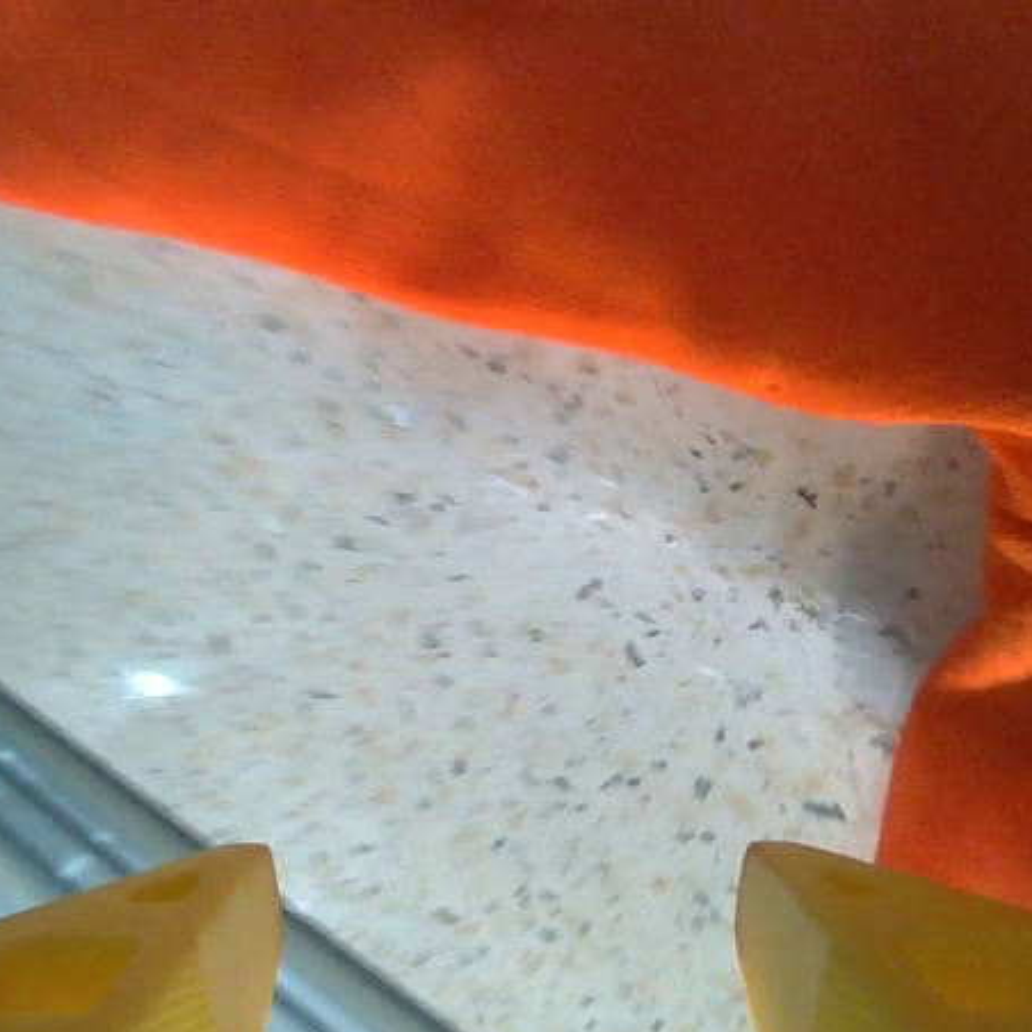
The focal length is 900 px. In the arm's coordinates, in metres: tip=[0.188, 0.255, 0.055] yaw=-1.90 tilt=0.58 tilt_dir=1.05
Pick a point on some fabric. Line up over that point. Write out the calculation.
Fabric: pixel (884, 211)
Going straight down, the gripper lands at: (681, 697)
Error right in the image ≈ 0.022 m
Error up in the image ≈ 0.067 m
Image right, in the arm's axes = (cos(yaw), sin(yaw)) = (cos(-1.90), sin(-1.90)) = (-0.323, -0.946)
Image up, in the arm's axes = (-sin(yaw), cos(yaw)) = (0.946, -0.323)
Move = error right * image right + error up * image up = 0.022 * (-0.323, -0.946) + 0.067 * (0.946, -0.323) = (0.056, -0.042) m
Target = tip + move = (0.188, 0.255) + (0.056, -0.042) = (0.244, 0.213) m
Length of the move = sqrt(0.056^2 + (-0.042)^2) = 0.070 m
Lined up to begin with (within 0.02 m)? 0.070 >= 0.02, so no
